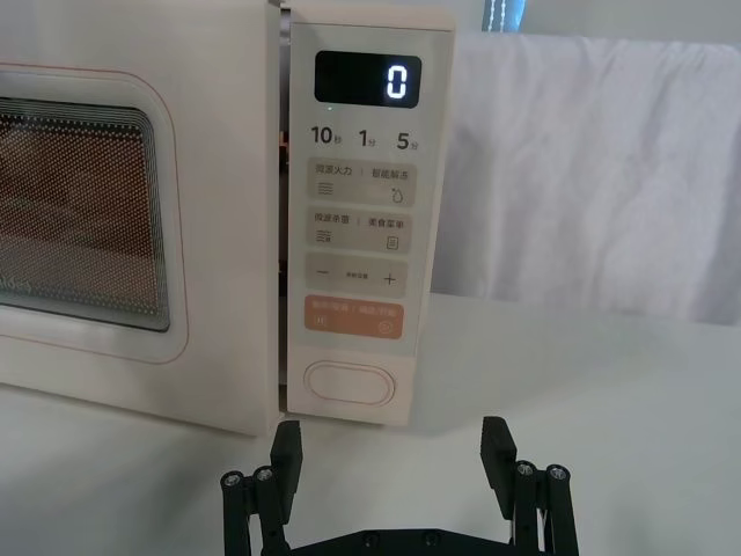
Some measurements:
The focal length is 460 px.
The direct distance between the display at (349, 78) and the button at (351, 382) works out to 176 mm.
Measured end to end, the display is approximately 52 mm.
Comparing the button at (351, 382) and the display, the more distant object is the button.
